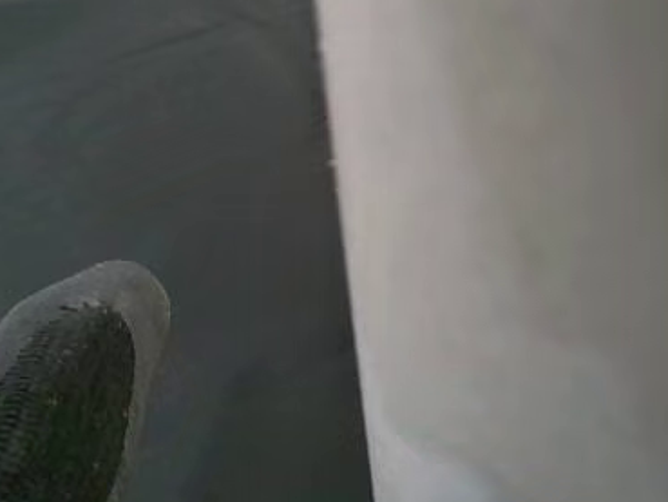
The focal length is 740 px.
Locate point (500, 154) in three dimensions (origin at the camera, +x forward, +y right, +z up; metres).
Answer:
(0.077, 0.018, 0.010)

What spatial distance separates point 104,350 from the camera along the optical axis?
0.080 meters

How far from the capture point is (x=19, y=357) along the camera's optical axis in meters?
0.076

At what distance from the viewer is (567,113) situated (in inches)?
2.76

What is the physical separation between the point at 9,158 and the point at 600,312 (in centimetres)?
36.8

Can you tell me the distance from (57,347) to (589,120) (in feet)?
0.191

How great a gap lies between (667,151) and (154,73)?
0.389 metres

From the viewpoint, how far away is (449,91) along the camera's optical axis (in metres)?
0.076

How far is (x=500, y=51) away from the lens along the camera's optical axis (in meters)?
0.070

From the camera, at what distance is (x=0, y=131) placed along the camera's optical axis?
0.394m

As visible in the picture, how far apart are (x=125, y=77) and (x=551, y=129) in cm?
38.4

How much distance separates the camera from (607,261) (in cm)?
6.3

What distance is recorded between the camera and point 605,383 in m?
0.065

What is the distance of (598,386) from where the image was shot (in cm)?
6.6

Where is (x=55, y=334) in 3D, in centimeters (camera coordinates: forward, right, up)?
(8.0, -3.0, -0.9)

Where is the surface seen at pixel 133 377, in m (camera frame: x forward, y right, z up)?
(0.083, -0.022, -0.014)
